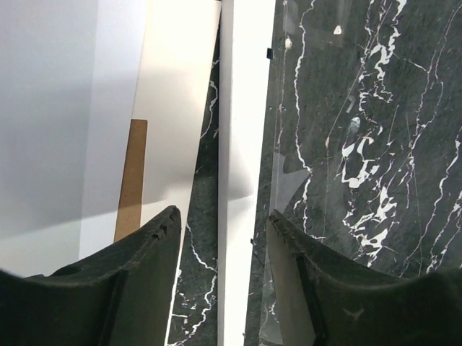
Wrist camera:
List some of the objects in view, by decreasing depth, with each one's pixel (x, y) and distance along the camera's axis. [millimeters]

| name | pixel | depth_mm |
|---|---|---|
| brown strip | [128, 220] | 157 |
| cream board | [167, 90] | 128 |
| white rectangular bar | [247, 25] | 125 |
| white panel | [120, 24] | 109 |

